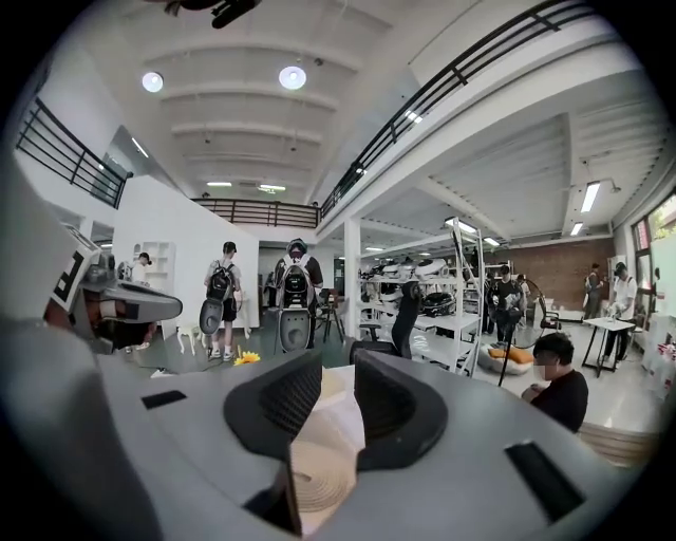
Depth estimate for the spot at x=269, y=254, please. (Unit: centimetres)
516.9 centimetres.
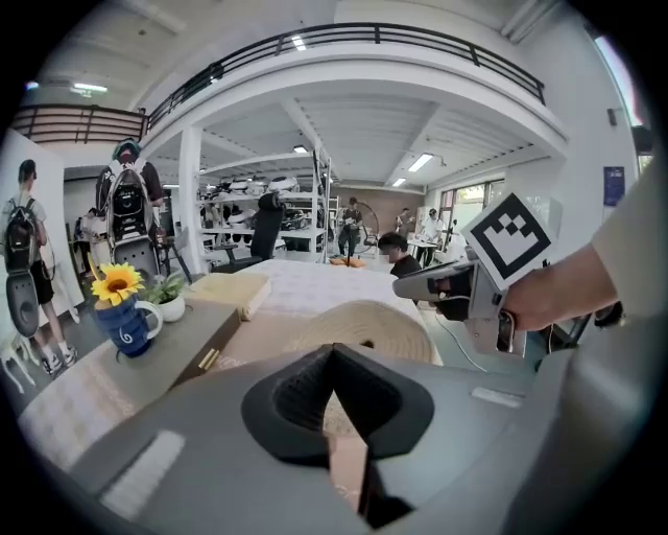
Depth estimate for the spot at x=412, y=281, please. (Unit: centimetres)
18.4 centimetres.
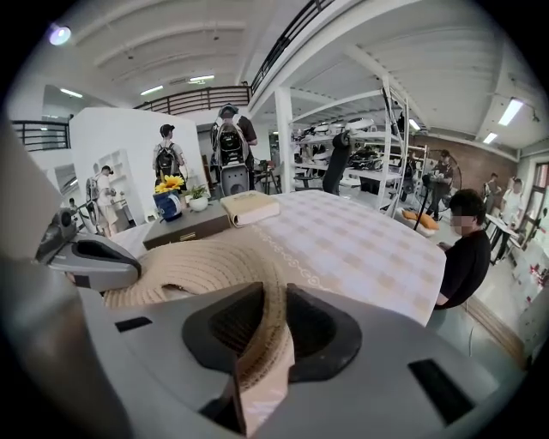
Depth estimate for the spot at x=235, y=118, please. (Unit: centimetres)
111.8 centimetres.
